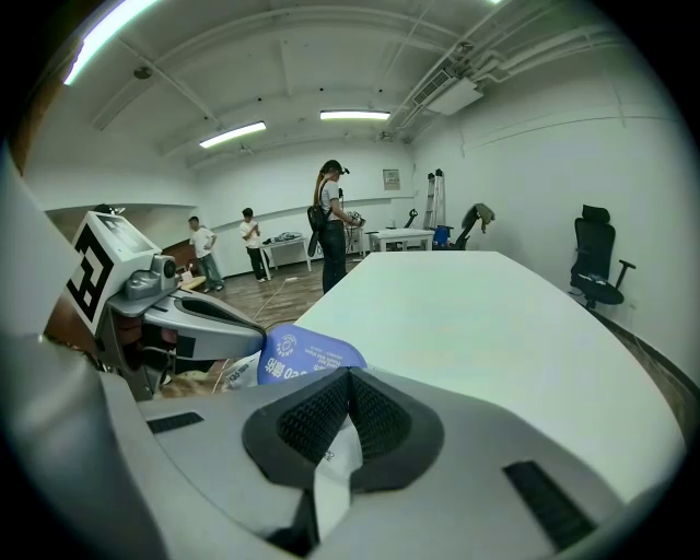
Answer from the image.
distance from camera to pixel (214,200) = 3.08 m
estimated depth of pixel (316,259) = 4.25 m
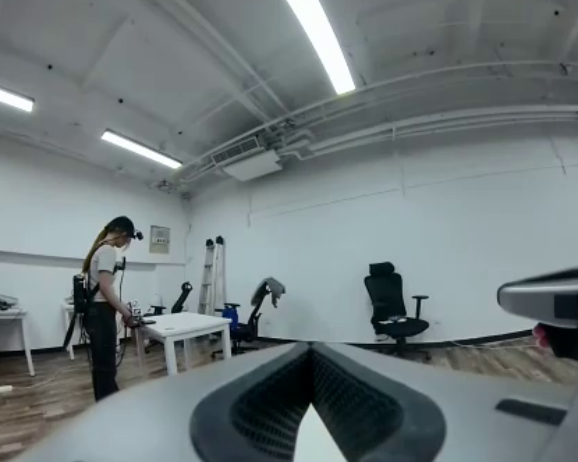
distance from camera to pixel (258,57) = 2.09 m
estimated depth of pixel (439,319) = 2.10 m
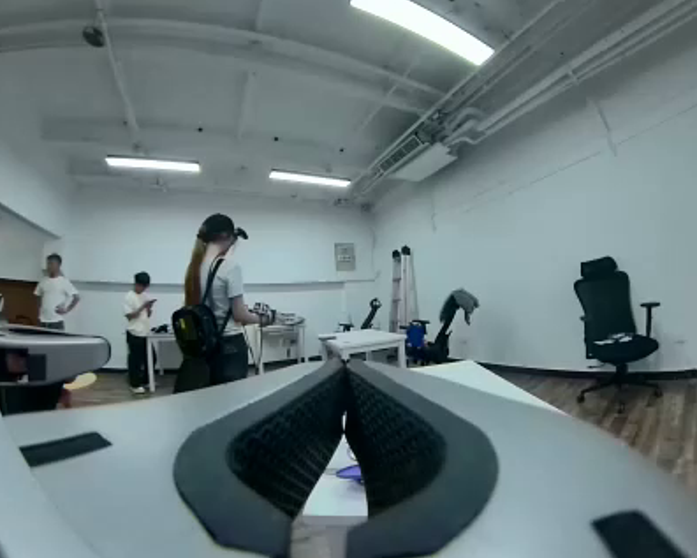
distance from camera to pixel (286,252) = 4.65 m
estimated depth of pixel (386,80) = 2.44 m
